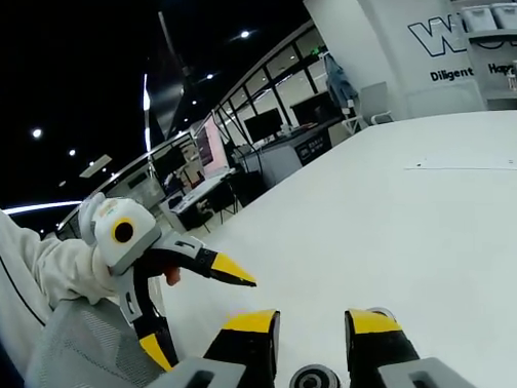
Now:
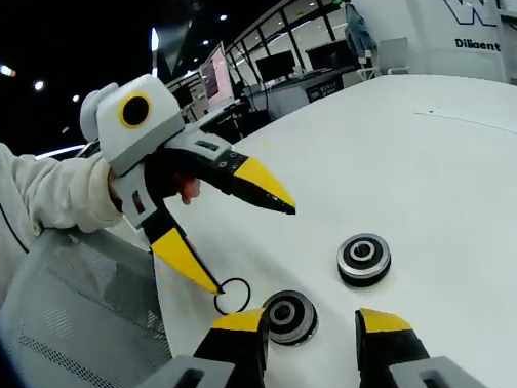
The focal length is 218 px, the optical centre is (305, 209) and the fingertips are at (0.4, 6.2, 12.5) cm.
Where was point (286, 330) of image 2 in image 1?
out of view
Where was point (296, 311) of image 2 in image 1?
[322, 382]
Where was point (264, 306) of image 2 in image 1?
[292, 380]
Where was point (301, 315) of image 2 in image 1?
[326, 385]
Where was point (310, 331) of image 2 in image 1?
out of view
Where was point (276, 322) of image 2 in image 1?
out of view
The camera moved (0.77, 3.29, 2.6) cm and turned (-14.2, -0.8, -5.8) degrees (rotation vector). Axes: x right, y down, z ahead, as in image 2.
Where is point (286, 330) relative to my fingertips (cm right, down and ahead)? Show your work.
Same point in image 1: out of view, so can't triangulate
Depth by eye ≈ 13.1 cm
Right of the camera ≈ -1.3 cm
Down from the camera ≈ 8.2 cm
Offset = (right, down, depth) − fingertips = (-1.3, 8.2, 13.1) − (0.4, 6.2, 12.5) = (-1.7, 2.0, 0.6) cm
Between the fingers? no
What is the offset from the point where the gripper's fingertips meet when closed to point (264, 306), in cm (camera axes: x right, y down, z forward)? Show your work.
Same point in image 1: (292, 380)
Lens distortion: too large to triangulate
Depth by eye ≈ 15.1 cm
Right of the camera ≈ -3.1 cm
Down from the camera ≈ 7.4 cm
Offset = (right, down, depth) − fingertips = (-3.1, 7.4, 15.1) − (0.4, 6.2, 12.5) = (-3.5, 1.2, 2.6) cm
Between the fingers? no
